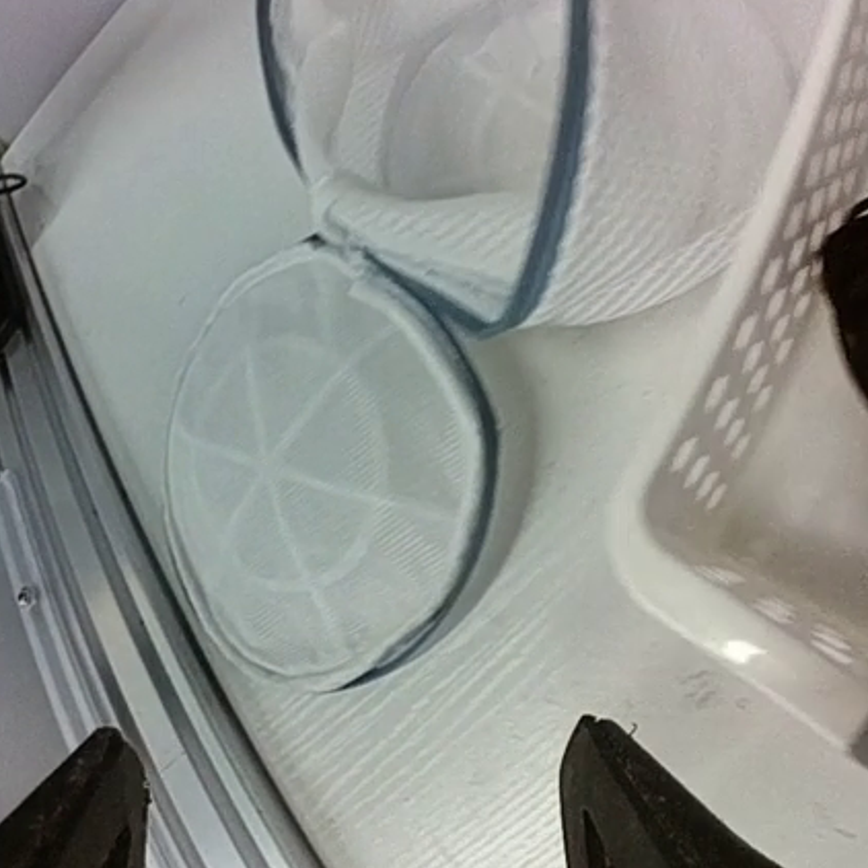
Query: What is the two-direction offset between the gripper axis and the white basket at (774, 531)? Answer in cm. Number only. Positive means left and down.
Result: -12.0, 2.1
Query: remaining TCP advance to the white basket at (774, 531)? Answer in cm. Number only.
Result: 8.0
